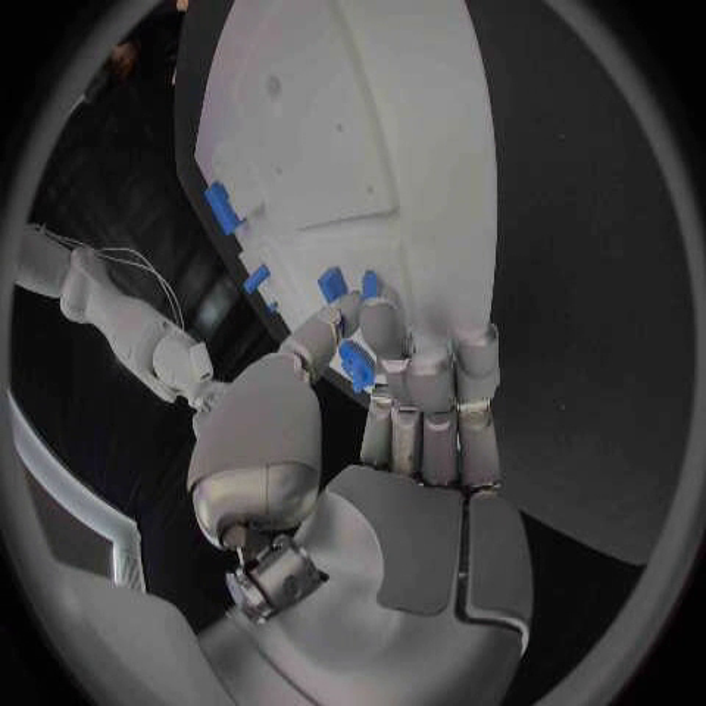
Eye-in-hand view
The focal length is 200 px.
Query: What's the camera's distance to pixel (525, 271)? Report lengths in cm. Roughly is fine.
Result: 7 centimetres
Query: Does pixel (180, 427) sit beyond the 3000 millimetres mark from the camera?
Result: No
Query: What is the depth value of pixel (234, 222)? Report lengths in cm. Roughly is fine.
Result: 21 centimetres
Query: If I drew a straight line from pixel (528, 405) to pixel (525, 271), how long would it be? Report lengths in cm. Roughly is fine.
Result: 9 centimetres
